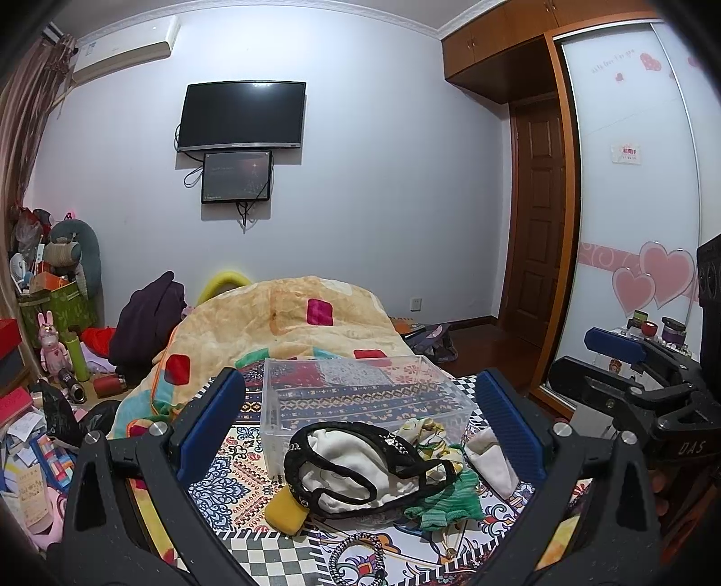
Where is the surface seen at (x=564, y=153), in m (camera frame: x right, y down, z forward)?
(1.497, -1.012, 1.439)

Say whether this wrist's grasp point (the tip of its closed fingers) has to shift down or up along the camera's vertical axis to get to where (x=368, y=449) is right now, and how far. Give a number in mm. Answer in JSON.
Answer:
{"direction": "down", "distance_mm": 113}

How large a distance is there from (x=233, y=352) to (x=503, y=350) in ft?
6.207

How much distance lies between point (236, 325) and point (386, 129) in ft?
5.065

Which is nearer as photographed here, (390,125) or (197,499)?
(197,499)

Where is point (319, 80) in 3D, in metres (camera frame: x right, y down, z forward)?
(-0.264, -1.328, 1.369)

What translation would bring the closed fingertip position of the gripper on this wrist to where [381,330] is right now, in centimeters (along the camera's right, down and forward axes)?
(6.7, 9.3, 76.8)

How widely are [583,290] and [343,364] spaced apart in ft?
4.044

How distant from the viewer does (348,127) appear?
1.528 m

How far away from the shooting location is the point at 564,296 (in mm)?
1079

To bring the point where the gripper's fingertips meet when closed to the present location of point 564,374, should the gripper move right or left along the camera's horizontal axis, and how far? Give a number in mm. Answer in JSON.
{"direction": "right", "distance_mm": 99}

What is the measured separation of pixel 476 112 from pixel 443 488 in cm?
248.3

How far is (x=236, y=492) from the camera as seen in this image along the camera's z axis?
21.7 cm

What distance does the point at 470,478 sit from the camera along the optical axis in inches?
8.57

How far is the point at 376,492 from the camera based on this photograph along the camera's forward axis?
0.203 meters

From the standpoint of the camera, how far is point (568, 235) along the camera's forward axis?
102.4cm

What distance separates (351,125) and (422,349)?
1.454m

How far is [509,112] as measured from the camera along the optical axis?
1.839 m

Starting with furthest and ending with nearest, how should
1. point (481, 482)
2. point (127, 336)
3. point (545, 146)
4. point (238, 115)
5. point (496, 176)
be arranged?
1. point (496, 176)
2. point (545, 146)
3. point (238, 115)
4. point (127, 336)
5. point (481, 482)

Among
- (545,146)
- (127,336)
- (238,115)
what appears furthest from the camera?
(545,146)

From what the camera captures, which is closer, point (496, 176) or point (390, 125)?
point (390, 125)

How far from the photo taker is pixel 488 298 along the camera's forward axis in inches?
91.55

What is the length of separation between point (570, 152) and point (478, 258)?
1309 mm

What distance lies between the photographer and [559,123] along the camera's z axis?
140.4 centimetres

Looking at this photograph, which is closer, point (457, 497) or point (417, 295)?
point (457, 497)

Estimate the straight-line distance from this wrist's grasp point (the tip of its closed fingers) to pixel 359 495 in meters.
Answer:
0.168

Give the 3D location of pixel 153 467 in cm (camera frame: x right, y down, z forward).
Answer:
(-5.3, 4.5, 4.5)
